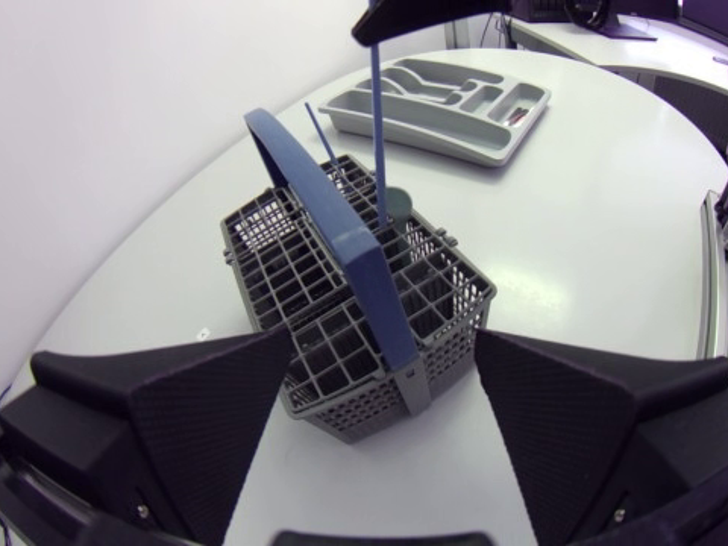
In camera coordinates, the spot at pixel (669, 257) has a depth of 0.29 m.
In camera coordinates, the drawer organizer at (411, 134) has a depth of 0.48 m.
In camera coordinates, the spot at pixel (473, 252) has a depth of 0.37 m.
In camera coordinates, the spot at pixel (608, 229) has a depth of 0.34 m.
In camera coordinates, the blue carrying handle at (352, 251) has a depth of 0.13 m.
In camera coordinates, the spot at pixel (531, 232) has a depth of 0.37 m.
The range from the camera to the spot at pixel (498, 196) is 0.42 m.
